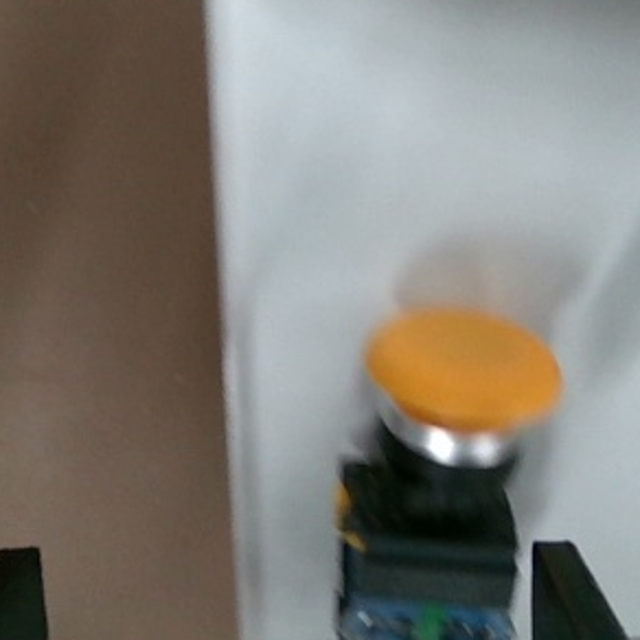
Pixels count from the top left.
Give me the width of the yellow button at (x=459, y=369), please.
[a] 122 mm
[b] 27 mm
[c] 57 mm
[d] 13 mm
[b]
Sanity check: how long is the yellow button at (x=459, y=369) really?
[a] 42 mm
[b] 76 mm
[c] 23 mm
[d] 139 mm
[a]
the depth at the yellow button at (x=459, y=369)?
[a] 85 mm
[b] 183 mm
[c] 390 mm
[b]
